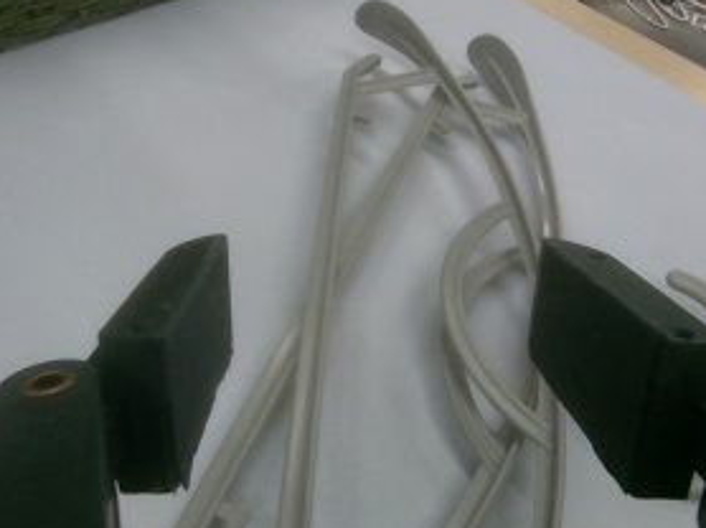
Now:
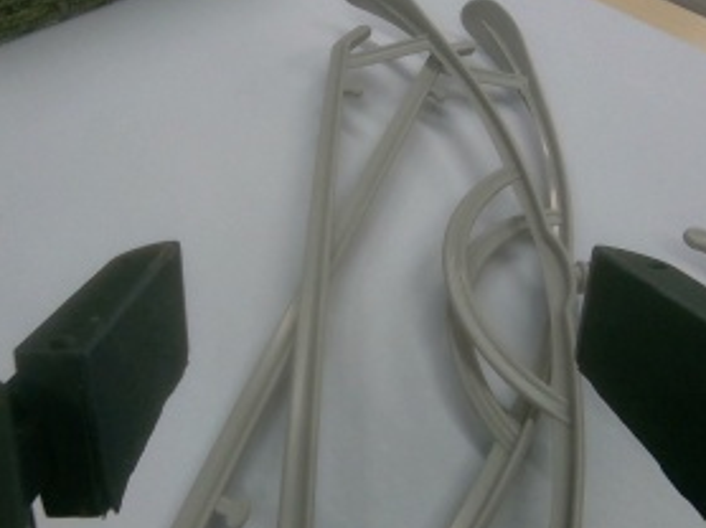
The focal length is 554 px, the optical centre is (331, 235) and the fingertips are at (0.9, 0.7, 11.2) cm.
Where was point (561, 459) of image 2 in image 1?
[542, 483]
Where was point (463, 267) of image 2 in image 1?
[459, 294]
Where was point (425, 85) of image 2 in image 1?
[430, 115]
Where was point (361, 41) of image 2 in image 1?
[372, 69]
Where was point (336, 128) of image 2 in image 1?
[344, 151]
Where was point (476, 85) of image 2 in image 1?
[478, 118]
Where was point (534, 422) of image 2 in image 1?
[518, 446]
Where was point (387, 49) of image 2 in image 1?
[396, 78]
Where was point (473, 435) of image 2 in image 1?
[461, 457]
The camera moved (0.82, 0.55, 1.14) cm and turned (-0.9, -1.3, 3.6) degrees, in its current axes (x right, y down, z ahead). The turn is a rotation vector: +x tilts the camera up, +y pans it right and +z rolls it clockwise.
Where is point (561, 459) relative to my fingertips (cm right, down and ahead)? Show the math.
Same point in image 1: (542, 483)
Lens distortion: small
Without the rotation = (542, 483) rotated by (0.9, 1.3, -3.6) degrees = (570, 461)
Disparity in x = 570 - 561 = 9 px, too small to triangulate
Depth by eye ≈ 19.3 cm
Right of the camera = (x - centre x) · depth / focal length = (561 - 331) · 19.3 / 554 = 8.0 cm
Down from the camera = (y - centre y) · depth / focal length = (459 - 235) · 19.3 / 554 = 7.8 cm
Offset = (right, down, depth) - fingertips = (8.0, 7.8, 19.3) - (0.9, 0.7, 11.2) = (7.1, 7.1, 8.1) cm
Between the fingers? no
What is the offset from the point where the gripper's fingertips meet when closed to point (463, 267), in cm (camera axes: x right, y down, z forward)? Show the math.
Same point in image 1: (459, 294)
Lens distortion: small
Without the rotation = (459, 294) rotated by (0.9, 1.3, -3.6) degrees = (475, 277)
Disparity in x = 475 - 463 = 12 px
Pixels from centre = 475 - 331 = 144 px
Depth = (focal length · move right - pixels from centre · move ahead) / disparity = (554 · 0.82 - 144 · 1.14) / 12 = (454.28 - 164.16) / 12 = 290.12 / 12 = 24.2 cm
Right of the camera = (x - centre x) · depth / focal length = (463 - 331) · 24.2 / 554 = 5.8 cm
Down from the camera = (y - centre y) · depth / focal length = (267 - 235) · 24.2 / 554 = 1.4 cm
Offset = (right, down, depth) - fingertips = (5.8, 1.4, 24.2) - (0.9, 0.7, 11.2) = (4.9, 0.7, 13.0) cm
Between the fingers? no
